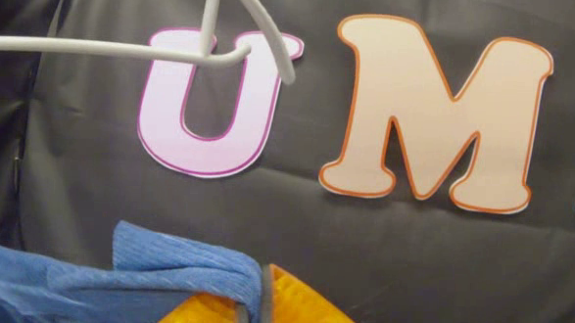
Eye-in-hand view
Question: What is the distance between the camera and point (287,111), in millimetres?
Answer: Point (287,111) sits about 501 millimetres away.

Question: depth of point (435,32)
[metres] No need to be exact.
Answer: That's 0.42 metres.

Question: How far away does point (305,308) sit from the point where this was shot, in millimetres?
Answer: Somewhere near 103 millimetres.

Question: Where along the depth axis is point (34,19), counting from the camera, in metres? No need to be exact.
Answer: The depth is 0.52 metres.

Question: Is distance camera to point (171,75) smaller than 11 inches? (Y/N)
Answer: N

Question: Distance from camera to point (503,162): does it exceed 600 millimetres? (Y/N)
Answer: N

